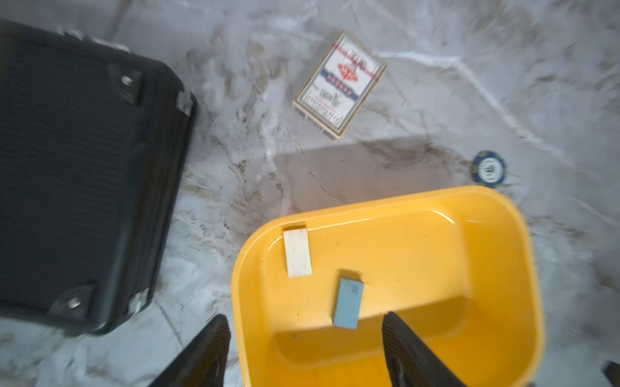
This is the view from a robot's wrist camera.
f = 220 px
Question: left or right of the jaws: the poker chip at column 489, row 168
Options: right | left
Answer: right

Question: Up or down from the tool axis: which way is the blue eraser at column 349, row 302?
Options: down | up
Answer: down

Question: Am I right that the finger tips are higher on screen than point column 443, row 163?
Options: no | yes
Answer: no

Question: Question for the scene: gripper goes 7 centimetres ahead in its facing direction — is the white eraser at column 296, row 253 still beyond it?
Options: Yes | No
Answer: Yes

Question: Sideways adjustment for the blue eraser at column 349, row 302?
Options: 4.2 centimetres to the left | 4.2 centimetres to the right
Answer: 4.2 centimetres to the right

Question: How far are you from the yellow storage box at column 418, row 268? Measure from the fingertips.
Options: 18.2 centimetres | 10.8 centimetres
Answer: 18.2 centimetres

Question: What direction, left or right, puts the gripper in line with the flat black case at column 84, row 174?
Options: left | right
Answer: left

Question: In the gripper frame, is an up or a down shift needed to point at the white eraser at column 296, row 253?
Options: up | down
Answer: down

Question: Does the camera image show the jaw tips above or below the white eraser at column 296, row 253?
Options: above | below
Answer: below

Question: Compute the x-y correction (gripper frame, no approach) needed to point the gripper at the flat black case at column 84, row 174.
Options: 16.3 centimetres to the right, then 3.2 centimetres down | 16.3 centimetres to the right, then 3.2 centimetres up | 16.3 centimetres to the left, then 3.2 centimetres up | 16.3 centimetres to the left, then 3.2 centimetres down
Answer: 16.3 centimetres to the left, then 3.2 centimetres up

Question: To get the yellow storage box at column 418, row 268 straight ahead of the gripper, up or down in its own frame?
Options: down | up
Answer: down

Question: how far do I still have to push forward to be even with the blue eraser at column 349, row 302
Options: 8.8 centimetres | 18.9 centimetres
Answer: 8.8 centimetres

